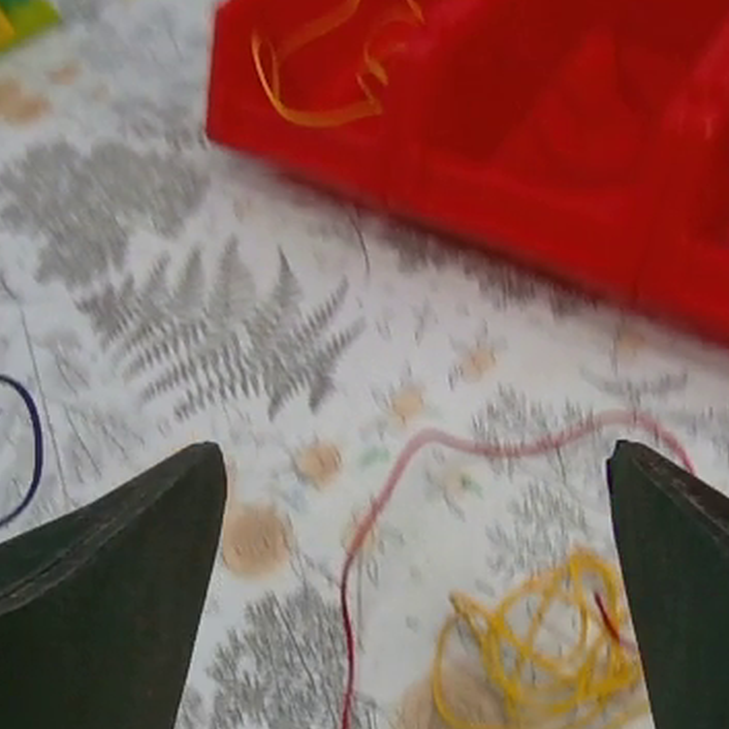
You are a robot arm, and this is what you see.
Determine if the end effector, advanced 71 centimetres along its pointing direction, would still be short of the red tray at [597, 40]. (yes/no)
No
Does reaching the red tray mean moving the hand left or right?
right
